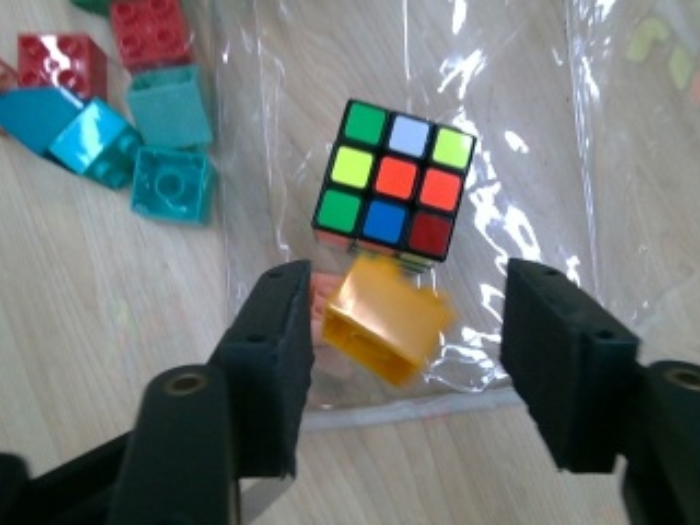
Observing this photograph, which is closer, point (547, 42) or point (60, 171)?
point (60, 171)

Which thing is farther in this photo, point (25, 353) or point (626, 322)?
point (626, 322)

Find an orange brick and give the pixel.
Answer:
[388,320]

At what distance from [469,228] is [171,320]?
16.1cm

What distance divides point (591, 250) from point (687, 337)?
74 mm

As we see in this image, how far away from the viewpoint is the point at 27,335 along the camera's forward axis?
23.5cm

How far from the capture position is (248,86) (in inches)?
9.92

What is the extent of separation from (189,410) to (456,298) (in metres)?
0.20

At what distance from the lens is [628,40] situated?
27.1 cm

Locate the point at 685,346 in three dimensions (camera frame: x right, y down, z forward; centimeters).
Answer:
(18.9, 4.7, 25.8)

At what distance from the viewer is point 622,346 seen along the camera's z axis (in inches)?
2.67

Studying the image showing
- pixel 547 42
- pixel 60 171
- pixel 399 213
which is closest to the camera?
pixel 399 213

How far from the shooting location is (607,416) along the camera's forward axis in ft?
0.23

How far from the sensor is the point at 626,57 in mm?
270

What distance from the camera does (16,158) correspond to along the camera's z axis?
9.47 inches

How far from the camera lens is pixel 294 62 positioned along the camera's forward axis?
25.5 centimetres

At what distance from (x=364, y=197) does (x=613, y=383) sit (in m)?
0.14

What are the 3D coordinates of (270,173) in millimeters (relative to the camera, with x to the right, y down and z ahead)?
(-41, -46, 249)
